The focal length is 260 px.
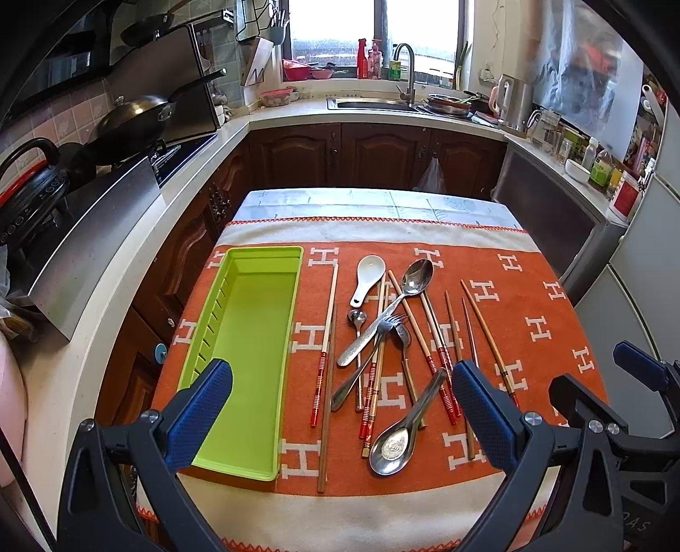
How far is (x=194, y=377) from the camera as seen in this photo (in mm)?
251

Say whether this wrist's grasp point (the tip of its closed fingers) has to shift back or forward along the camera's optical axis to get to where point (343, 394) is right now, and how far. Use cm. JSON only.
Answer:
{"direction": "forward", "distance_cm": 13.7}

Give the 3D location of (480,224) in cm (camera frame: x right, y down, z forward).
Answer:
(30.8, -14.0, 49.9)

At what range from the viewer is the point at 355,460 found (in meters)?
0.223

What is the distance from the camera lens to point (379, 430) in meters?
0.243

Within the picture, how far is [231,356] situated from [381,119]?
931 mm

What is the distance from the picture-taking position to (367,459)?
0.731ft

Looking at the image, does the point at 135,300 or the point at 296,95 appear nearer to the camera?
the point at 135,300

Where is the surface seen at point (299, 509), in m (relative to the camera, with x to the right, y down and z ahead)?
(-0.038, 0.215, 0.185)

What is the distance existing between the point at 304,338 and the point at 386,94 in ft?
4.634

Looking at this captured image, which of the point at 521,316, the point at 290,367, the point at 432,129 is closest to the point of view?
the point at 290,367

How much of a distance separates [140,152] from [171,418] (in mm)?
844

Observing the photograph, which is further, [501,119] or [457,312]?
[501,119]

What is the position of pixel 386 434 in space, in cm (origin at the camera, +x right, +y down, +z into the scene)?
(4.8, 14.9, 23.5)

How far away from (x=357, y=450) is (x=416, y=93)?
156.9cm

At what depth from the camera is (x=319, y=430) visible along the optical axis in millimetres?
244

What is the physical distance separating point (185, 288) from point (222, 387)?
0.464 m

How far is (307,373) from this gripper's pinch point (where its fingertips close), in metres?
0.174

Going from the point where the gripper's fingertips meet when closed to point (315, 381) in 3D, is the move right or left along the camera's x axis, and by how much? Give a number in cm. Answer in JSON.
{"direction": "left", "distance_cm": 2.6}

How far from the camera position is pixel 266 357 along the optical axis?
0.300 meters

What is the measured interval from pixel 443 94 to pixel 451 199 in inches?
43.33

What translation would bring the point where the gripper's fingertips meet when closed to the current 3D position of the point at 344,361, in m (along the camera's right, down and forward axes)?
(0.007, 0.050, 0.164)

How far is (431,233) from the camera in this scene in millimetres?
459

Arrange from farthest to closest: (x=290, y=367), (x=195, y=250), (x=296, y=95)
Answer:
(x=296, y=95) → (x=195, y=250) → (x=290, y=367)

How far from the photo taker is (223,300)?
340 mm

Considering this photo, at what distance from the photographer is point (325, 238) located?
44.6 centimetres

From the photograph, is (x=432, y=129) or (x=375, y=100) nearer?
(x=432, y=129)
